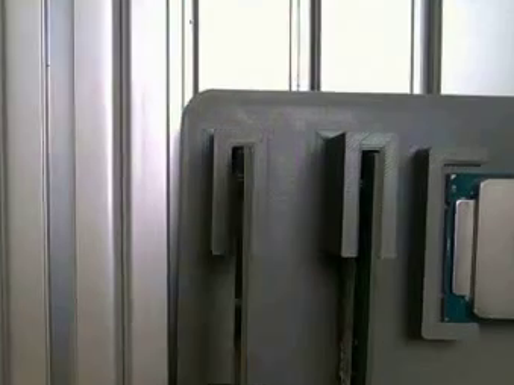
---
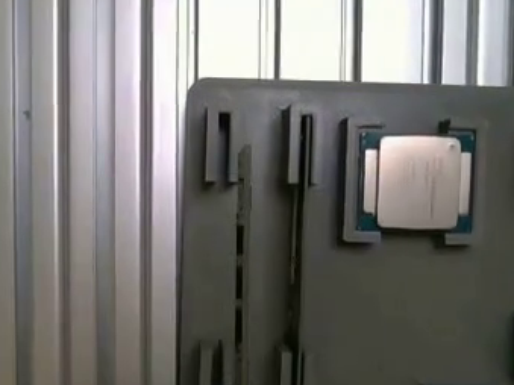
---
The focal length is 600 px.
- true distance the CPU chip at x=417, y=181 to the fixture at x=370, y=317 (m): 0.07
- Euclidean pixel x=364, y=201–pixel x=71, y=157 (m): 0.14
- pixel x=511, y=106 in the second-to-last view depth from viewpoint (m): 0.20
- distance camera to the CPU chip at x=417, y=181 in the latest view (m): 0.28
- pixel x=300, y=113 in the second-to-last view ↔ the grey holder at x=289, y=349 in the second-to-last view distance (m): 0.07
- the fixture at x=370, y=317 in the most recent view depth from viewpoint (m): 0.29
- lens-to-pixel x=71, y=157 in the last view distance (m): 0.28
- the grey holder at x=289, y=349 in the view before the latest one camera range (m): 0.19
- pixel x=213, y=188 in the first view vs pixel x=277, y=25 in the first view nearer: pixel x=213, y=188 in the first view
